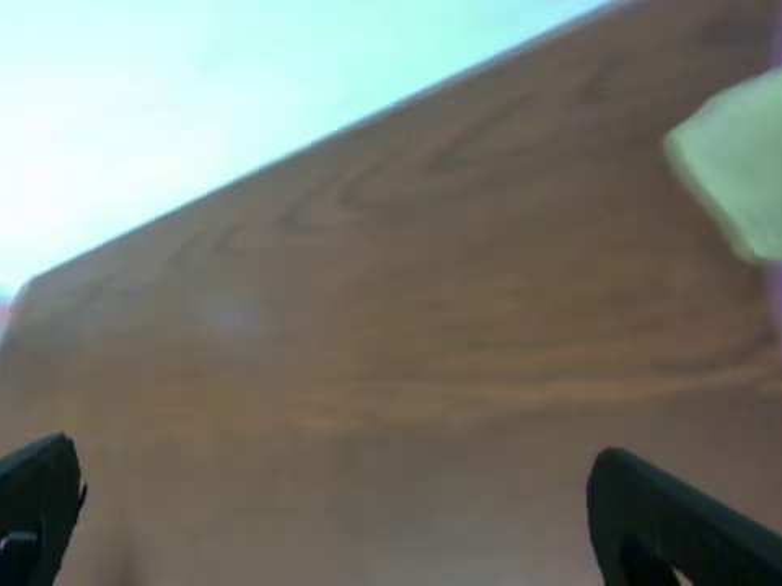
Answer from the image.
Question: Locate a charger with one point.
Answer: This image doesn't seem to have a charger in it.

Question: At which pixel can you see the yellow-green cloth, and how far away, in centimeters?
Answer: x=777, y=163, 31.2 centimetres

